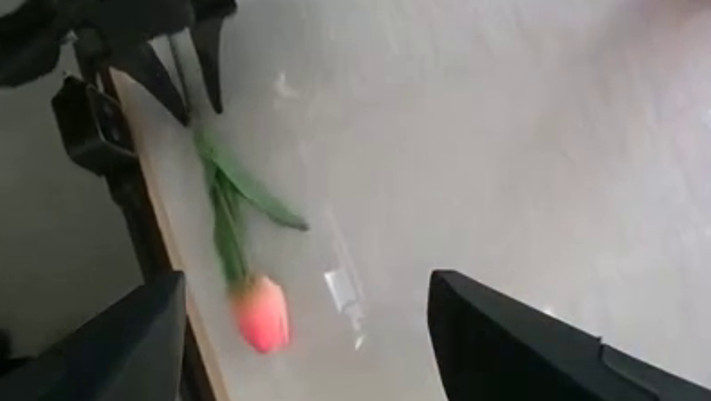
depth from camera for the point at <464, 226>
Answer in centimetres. 37.0 cm
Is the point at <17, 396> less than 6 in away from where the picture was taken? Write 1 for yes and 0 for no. 1
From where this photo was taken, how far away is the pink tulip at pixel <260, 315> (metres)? 0.344 m
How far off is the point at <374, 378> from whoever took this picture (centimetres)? 35.7 cm
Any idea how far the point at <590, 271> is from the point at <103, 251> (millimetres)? 1036 mm
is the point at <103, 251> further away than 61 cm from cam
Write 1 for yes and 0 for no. 1
